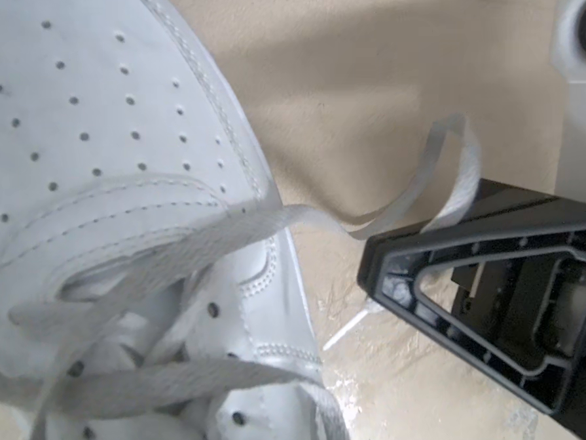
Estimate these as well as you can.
(1) How much extra depth does the point at (410, 92) have over the point at (572, 43) in inches? Just the number.
Solution: 2.7
(2) In three-dimensional space, how far apart are the point at (410, 92) and the point at (349, 186) in inches? Just the number.
Solution: 2.2
(3) Is the point at (259, 52) less than 20 inches from the camera? (yes/no)
Solution: yes
(4) Determine the additional camera distance of the point at (321, 85) over the point at (530, 374). Use inches. Just the number.
Solution: 2.4
(5) Give the depth of the point at (327, 383) relative to the camera. Use inches. Just the number.
Solution: 8.1
